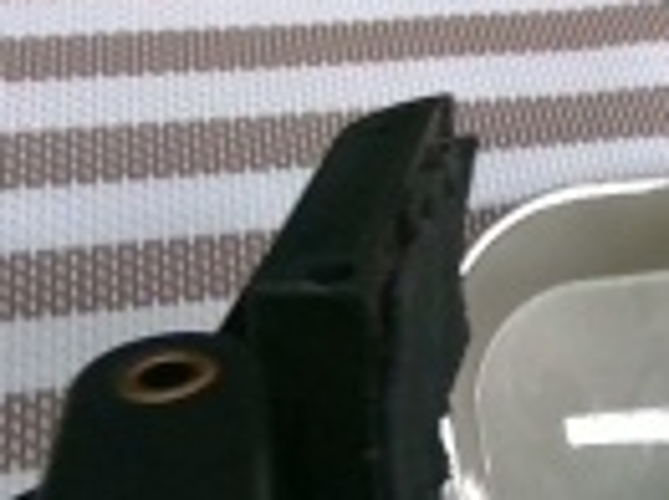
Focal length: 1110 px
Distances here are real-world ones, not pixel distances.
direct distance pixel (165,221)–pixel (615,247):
3 inches.
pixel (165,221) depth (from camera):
7 inches.
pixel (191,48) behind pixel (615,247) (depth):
1 inch.
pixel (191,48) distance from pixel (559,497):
4 inches.
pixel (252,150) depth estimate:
8 inches.
